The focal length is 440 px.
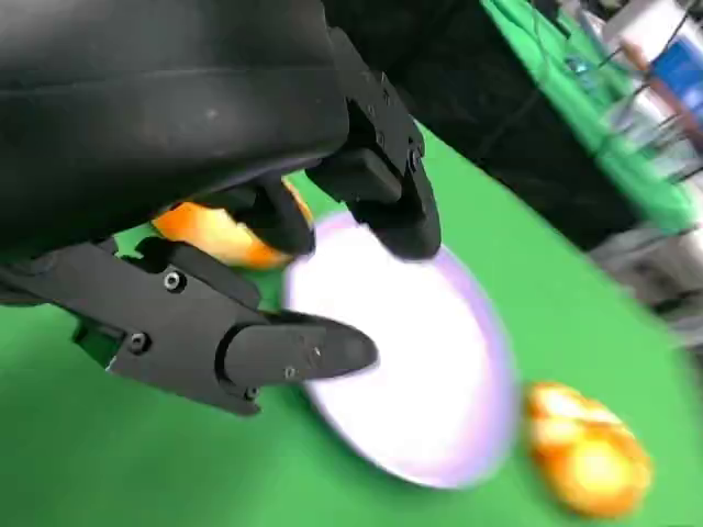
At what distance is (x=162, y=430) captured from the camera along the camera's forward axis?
7.83 inches

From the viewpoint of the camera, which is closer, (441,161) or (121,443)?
(121,443)

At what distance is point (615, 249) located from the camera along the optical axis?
0.930 meters

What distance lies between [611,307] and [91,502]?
0.621m

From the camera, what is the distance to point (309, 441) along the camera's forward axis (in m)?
0.237

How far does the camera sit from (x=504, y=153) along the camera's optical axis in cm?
90.3

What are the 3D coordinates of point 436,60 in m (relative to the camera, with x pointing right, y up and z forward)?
(0.160, 0.415, 0.871)

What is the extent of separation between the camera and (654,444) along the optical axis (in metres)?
0.457

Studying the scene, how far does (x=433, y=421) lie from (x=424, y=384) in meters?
0.025

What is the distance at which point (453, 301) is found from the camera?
1.202 ft

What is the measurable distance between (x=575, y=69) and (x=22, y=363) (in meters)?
1.027

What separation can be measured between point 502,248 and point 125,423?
16.32 inches

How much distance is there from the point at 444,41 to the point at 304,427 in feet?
2.730

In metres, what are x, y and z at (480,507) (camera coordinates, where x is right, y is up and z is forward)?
(0.081, -0.160, 0.281)

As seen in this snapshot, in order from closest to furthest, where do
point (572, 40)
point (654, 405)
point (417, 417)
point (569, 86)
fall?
point (417, 417) → point (654, 405) → point (569, 86) → point (572, 40)

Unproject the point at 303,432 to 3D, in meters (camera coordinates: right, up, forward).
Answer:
(-0.030, -0.093, 0.239)

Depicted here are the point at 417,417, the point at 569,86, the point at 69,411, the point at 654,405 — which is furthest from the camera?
the point at 569,86

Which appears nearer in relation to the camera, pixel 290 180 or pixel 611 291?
pixel 290 180

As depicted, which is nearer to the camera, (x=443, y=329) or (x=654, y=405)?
(x=443, y=329)

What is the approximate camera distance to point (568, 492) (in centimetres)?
31.5

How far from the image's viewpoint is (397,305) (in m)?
0.331

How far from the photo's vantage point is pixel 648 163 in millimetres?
837

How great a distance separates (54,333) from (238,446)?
10.1 centimetres
